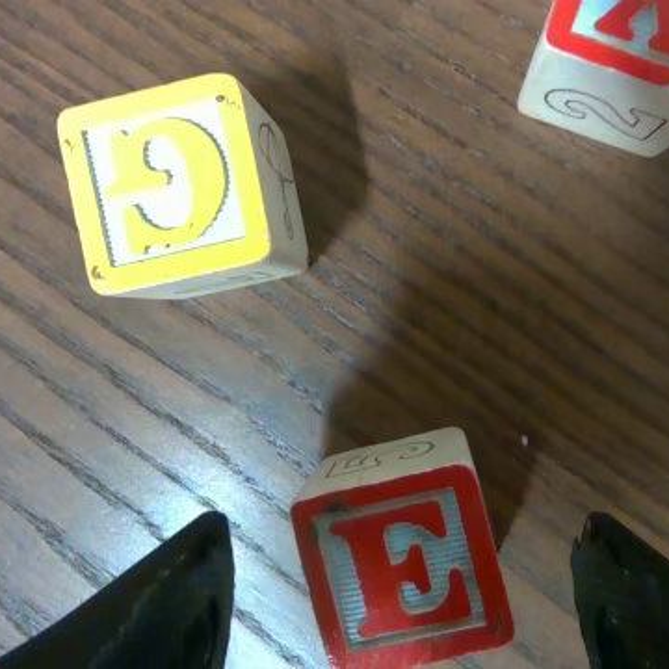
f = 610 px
> Please say distance from gripper finger tip until the cube at 387,511. Give it in mm. Tell me briefly.
Distance is 7mm.
